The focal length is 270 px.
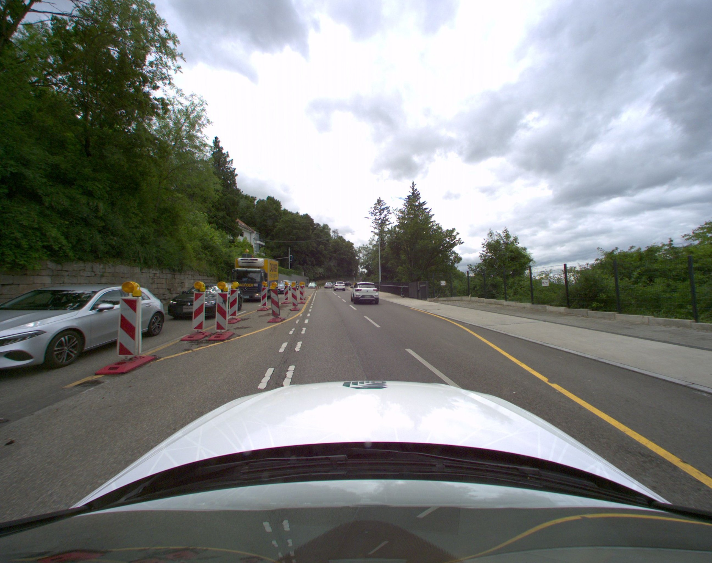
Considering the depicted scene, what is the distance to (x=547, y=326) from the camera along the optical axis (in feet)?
28.6

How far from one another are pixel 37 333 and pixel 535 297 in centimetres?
1748

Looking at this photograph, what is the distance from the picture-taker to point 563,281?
577 inches

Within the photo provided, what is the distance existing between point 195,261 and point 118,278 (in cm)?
878

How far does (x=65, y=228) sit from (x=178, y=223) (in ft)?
27.1

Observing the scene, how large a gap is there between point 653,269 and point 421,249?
15.0 m

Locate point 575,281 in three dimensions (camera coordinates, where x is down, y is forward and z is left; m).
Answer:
(0.08, 12.48, -10.06)

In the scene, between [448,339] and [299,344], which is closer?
[299,344]

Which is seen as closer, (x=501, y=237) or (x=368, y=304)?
(x=368, y=304)

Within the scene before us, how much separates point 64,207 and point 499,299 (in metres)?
21.8

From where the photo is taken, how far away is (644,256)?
491 inches

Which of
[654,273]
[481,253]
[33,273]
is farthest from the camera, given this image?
[481,253]

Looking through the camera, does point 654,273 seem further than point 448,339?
Yes

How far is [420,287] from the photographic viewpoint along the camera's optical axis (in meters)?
22.1

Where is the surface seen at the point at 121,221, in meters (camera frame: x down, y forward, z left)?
(-2.44, 11.36, 10.24)

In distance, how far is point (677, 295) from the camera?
9540 mm

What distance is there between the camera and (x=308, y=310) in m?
14.2

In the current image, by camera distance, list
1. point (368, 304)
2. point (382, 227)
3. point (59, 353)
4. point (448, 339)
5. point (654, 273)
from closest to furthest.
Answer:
point (59, 353) < point (448, 339) < point (654, 273) < point (368, 304) < point (382, 227)

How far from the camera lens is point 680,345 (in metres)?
5.98

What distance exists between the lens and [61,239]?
27.6 feet

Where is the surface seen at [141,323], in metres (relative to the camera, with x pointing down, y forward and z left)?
(0.81, 4.93, 4.07)

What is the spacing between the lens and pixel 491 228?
2134 centimetres

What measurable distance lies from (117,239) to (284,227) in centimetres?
6981
